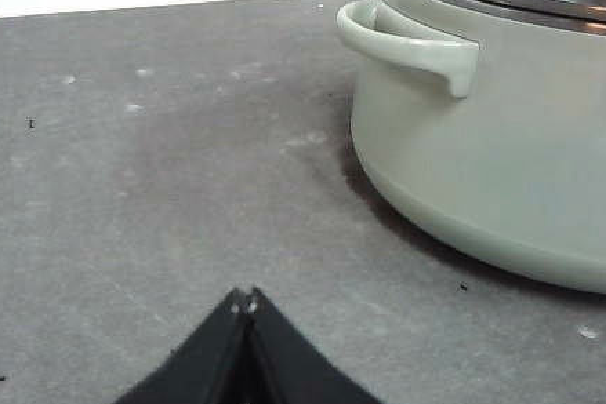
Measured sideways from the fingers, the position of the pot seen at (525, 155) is 11.6 centimeters to the right.
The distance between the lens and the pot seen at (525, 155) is 26.1 centimeters.
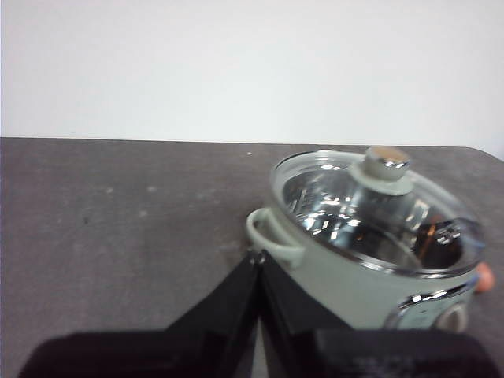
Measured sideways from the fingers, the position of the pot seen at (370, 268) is 9.6 centimeters to the right.
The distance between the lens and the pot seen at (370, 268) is 30.6 centimeters.
